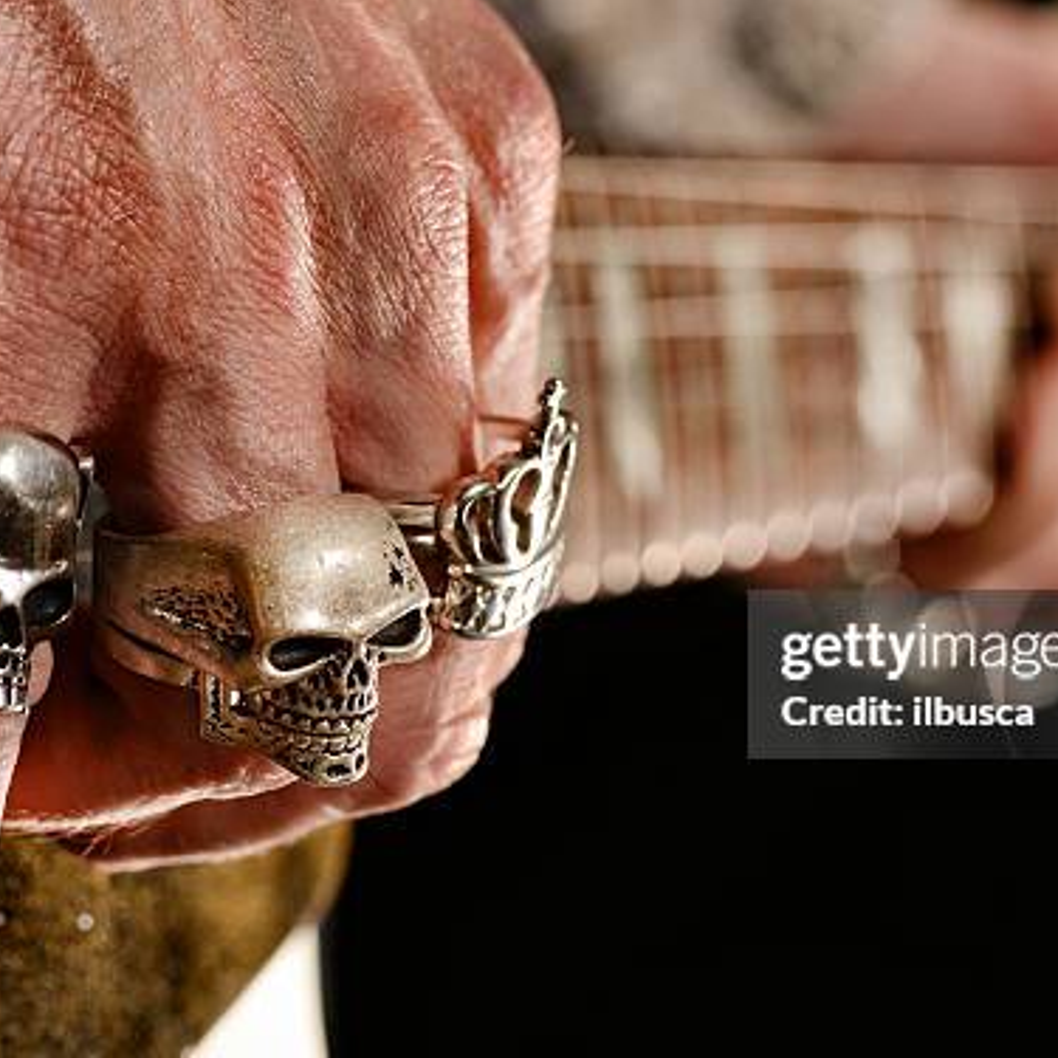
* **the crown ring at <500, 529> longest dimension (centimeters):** 3.0
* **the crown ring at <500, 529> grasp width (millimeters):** 20
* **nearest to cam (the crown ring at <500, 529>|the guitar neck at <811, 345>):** crown ring
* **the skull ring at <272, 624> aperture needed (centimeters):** 2.7
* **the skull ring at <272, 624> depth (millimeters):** 352
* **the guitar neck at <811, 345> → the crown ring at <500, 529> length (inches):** 12.0
